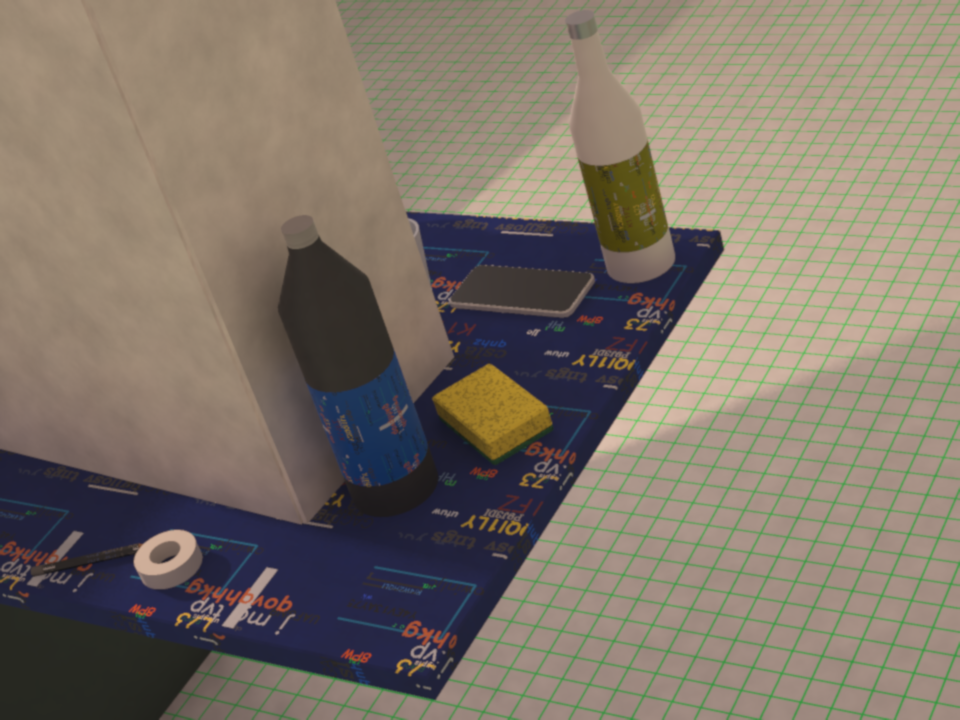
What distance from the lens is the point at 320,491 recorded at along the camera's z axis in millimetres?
1789

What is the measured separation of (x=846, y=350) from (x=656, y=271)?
117.3 cm

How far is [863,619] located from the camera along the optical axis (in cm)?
255.6

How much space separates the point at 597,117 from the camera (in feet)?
6.091

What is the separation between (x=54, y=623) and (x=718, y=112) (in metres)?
1.883

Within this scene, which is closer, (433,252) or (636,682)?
(433,252)

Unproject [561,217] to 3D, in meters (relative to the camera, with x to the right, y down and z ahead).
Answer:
(0.162, -0.284, 3.629)

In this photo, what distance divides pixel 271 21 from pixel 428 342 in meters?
0.412

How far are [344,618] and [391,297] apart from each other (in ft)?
1.154

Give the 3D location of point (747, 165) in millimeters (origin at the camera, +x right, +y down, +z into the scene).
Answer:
(529, -385, 3605)

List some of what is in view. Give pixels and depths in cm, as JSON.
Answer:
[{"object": "bottle", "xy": [616, 163], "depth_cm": 187.9}, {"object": "phone", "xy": [522, 291], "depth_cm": 199.4}]

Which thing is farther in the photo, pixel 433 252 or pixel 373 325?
pixel 433 252

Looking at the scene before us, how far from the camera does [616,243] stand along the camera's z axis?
1941 millimetres

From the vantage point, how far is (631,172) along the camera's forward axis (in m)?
1.889

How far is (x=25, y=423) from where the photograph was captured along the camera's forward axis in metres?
1.959

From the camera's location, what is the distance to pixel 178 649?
2.789 m

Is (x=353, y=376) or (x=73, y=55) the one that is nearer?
(x=73, y=55)

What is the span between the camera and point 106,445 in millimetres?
1893
